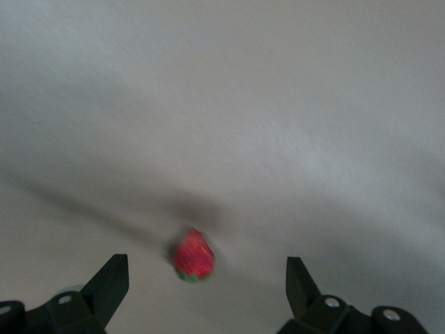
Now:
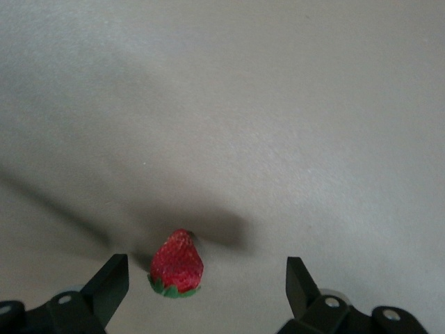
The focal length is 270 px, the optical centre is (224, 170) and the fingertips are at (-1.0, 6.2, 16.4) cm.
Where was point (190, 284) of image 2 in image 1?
[207, 273]
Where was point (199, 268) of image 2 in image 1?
[212, 259]
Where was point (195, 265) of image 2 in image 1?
[209, 258]
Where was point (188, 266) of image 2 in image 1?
[204, 260]
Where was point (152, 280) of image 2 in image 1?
[178, 272]
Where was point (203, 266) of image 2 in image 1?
[214, 257]
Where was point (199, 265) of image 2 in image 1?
[212, 258]
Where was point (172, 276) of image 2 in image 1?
[192, 268]
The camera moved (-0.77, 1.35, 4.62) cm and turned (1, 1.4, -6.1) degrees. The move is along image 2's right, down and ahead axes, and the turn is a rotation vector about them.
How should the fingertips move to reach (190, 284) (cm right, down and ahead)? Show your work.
In image 1: (207, 273)
Lens distortion: small
With the camera's turn undone = (207, 273) rotated by (-1, -1.4, 6.1) degrees = (189, 276)
Shift in y = 276 - 284 = -8 px, too small to triangulate
Depth by eye ≈ 14.9 cm
Right of the camera = (x - centre x) · depth / focal length = (190 - 224) · 14.9 / 270 = -1.9 cm
Down from the camera = (y - centre y) · depth / focal length = (284 - 170) · 14.9 / 270 = 6.3 cm
Offset = (right, down, depth) - fingertips = (-1.9, 6.3, 14.9) - (-1.0, 6.2, 16.4) = (-0.9, 0.1, -1.5) cm
Between the fingers? yes
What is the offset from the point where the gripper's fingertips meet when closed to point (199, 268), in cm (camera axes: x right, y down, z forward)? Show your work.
In image 1: (212, 259)
Lens distortion: small
With the camera's turn undone = (212, 259) rotated by (-1, -1.4, 6.1) degrees = (196, 262)
Shift in y = 262 - 268 = -6 px, too small to triangulate
Depth by eye ≈ 15.6 cm
Right of the camera = (x - centre x) · depth / focal length = (199 - 224) · 15.6 / 270 = -1.4 cm
Down from the camera = (y - centre y) · depth / focal length = (268 - 170) · 15.6 / 270 = 5.7 cm
Offset = (right, down, depth) - fingertips = (-1.4, 5.7, 15.6) - (-1.0, 6.2, 16.4) = (-0.4, -0.5, -0.8) cm
Between the fingers? yes
